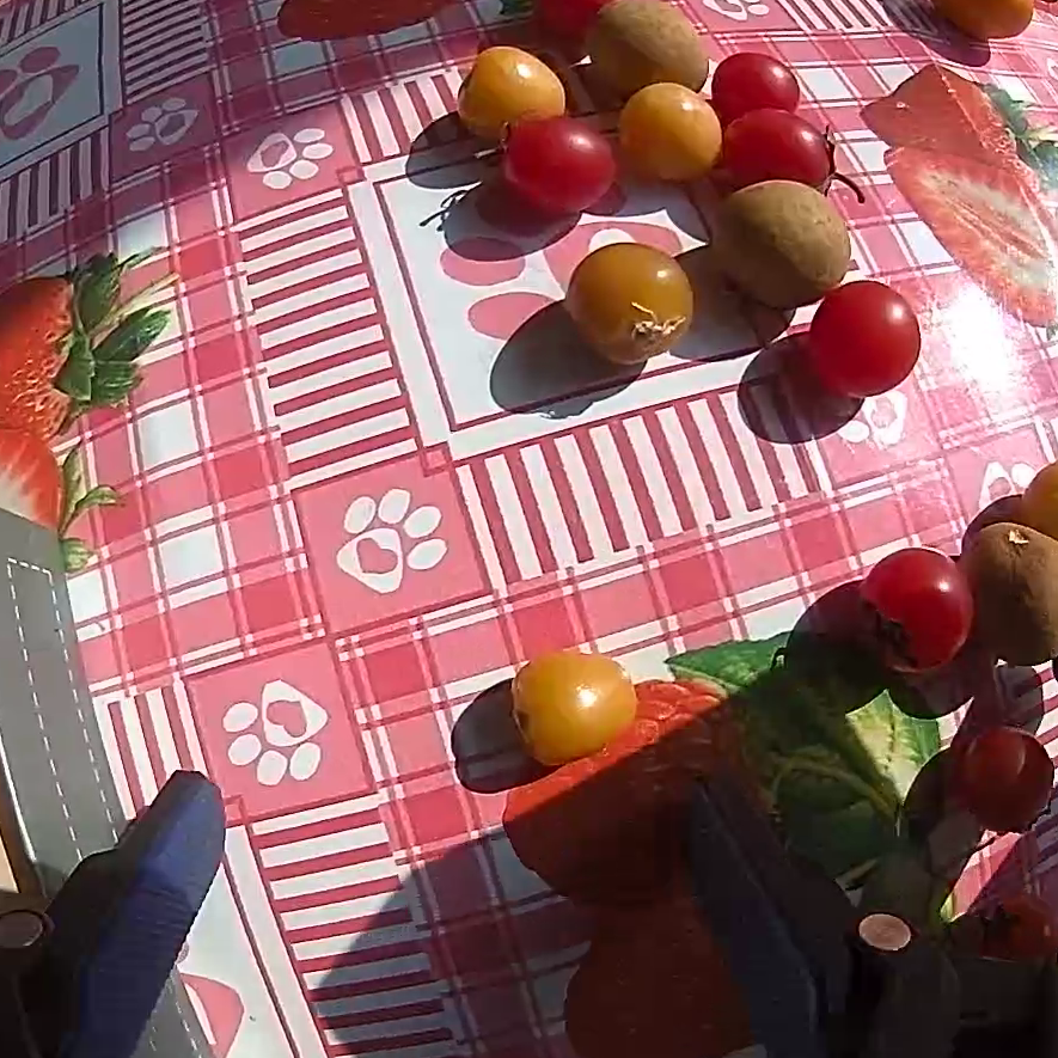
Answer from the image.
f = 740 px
### Is the gripper opening of 3.7 centimetres wide enough to fit around the small yellow tomato near (573, 699)?
[1] Yes
[2] No
[1] Yes

### Which direction, right or left, gets the red cherry tomato near (864, 332) over to the small yellow tomato near (573, 699)?
[1] left
[2] right
[1] left

### In screen terms, is the red cherry tomato near (864, 332) up or down from the small yellow tomato near (573, 699)?
[1] up
[2] down
[1] up

